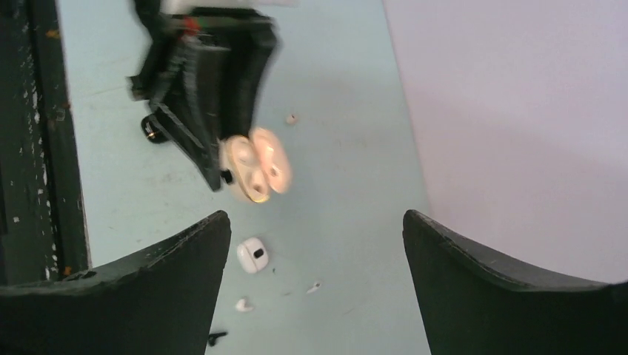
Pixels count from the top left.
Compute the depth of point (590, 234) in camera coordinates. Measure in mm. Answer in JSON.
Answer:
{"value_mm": 560}
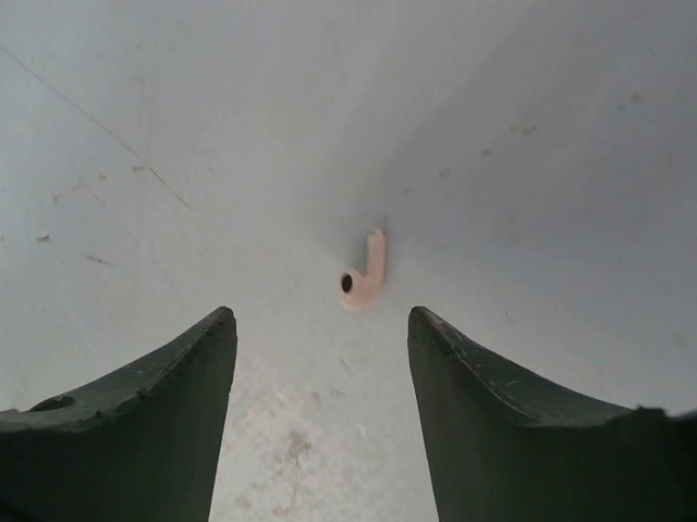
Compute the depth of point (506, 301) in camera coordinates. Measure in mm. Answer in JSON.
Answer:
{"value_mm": 174}
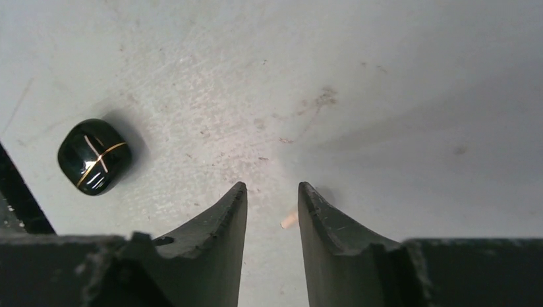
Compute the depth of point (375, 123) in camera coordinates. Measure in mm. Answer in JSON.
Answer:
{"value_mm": 146}
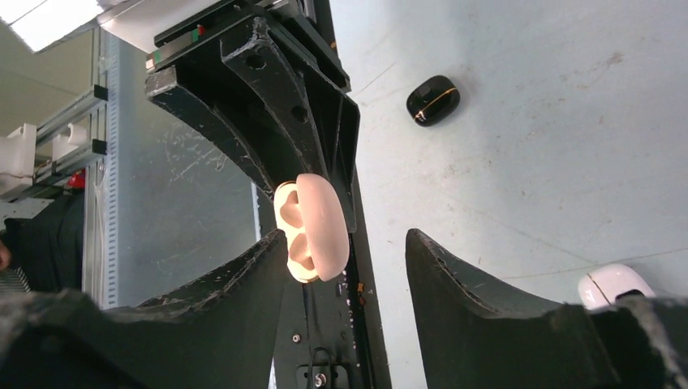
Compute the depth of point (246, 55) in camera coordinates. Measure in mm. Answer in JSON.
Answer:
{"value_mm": 140}
